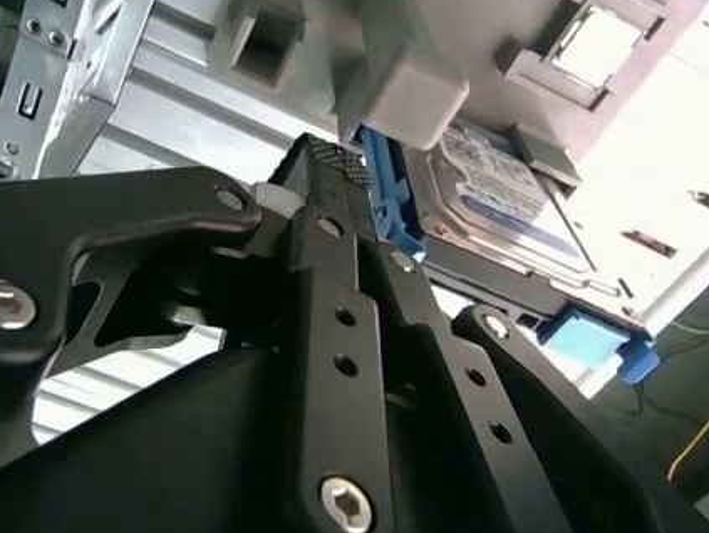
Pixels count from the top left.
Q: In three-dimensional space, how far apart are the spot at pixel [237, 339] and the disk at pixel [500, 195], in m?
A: 0.212
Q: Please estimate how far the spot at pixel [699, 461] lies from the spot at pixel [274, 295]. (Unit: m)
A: 2.086
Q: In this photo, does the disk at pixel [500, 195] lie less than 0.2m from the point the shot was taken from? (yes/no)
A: no
